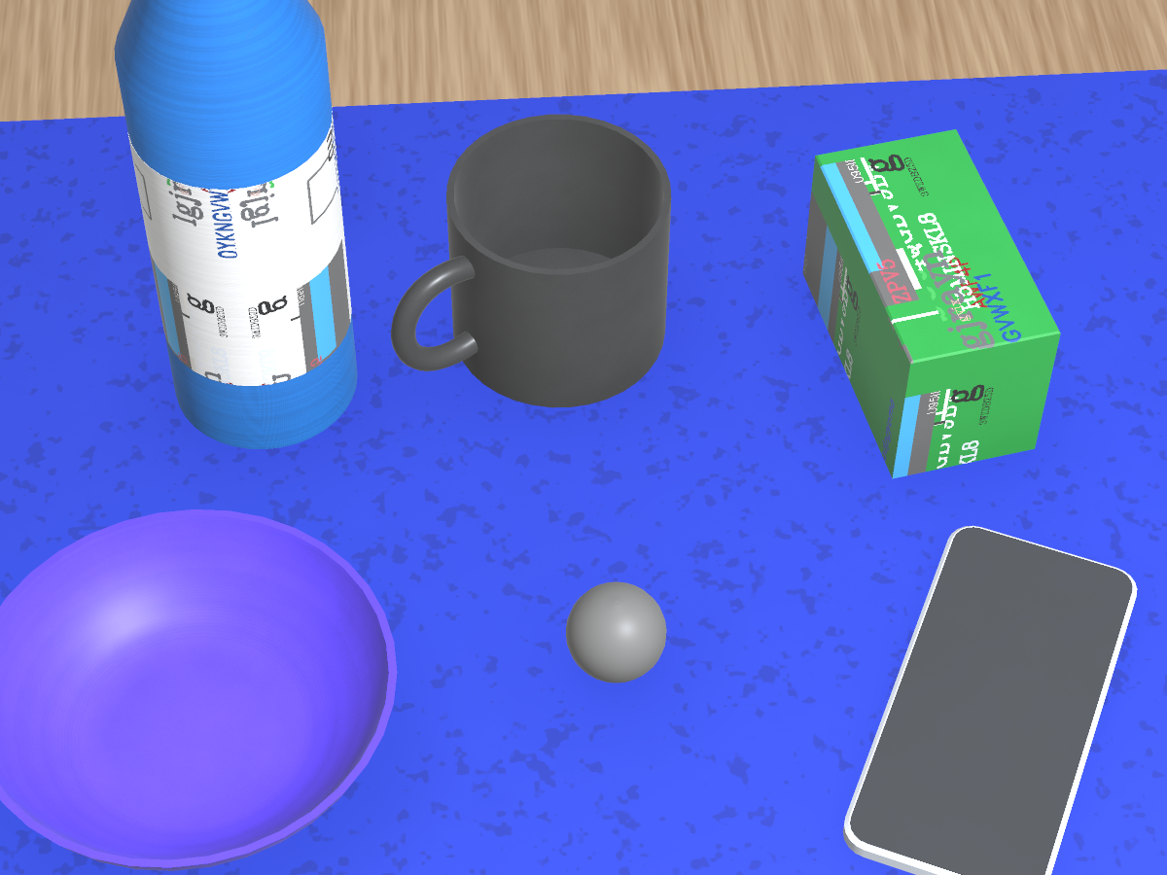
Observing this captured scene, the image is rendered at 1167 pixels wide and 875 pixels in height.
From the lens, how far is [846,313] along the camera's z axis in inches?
41.65

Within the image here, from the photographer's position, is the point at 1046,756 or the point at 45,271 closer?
the point at 1046,756

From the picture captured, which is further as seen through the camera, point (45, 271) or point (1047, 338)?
point (45, 271)

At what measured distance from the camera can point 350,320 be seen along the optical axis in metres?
1.04

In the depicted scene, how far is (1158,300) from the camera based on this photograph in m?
1.10

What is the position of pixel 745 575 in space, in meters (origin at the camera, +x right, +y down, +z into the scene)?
(0.064, 0.054, 1.011)

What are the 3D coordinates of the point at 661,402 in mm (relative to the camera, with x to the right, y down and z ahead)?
(32, -14, 1066)

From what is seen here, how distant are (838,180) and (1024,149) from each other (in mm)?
152

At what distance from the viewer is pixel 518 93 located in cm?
212.4

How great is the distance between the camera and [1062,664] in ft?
3.20

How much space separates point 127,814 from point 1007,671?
1.090 ft

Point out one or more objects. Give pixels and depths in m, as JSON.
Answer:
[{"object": "phone", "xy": [992, 711], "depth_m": 0.961}, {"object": "ball", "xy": [616, 632], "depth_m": 0.951}]

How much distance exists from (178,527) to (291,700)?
8.0cm

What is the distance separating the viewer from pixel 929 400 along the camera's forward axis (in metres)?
1.01

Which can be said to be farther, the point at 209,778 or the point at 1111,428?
the point at 1111,428

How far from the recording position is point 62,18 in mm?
2179

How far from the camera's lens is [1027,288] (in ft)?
3.31

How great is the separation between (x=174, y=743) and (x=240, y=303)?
0.551 feet
